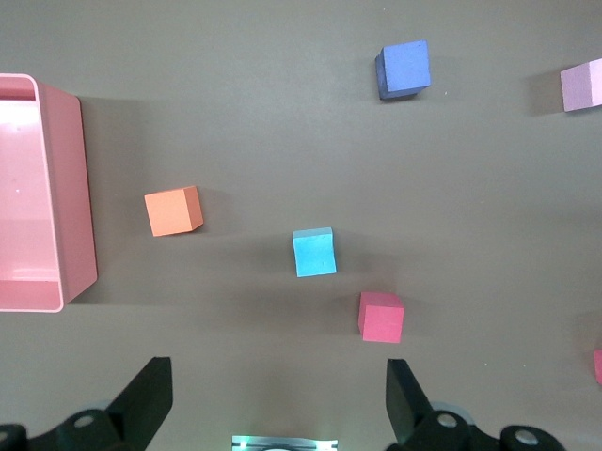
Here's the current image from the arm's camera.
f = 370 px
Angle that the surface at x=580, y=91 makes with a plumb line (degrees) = 8
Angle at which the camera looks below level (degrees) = 79
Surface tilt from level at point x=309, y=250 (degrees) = 4
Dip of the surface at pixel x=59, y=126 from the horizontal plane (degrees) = 85
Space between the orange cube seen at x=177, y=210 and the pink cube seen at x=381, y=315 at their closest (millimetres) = 276
